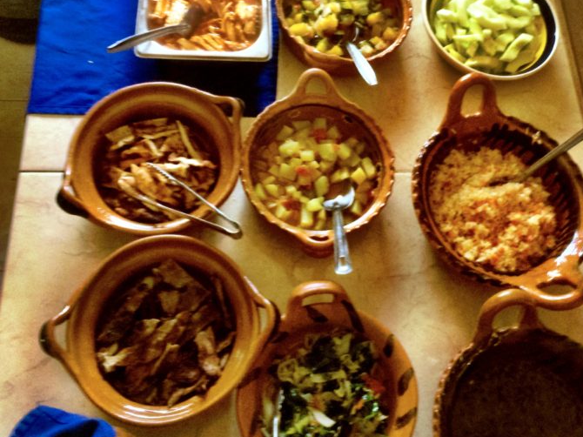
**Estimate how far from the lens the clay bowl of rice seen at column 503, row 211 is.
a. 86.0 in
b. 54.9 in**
b

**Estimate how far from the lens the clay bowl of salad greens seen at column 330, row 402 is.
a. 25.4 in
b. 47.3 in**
b

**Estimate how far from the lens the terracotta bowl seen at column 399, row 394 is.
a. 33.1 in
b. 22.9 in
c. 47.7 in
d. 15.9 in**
c

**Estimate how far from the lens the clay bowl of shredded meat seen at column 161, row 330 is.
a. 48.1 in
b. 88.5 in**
a

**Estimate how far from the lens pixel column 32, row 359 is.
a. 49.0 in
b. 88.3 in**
a

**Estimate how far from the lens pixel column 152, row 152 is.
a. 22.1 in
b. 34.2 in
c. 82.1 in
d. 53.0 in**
d

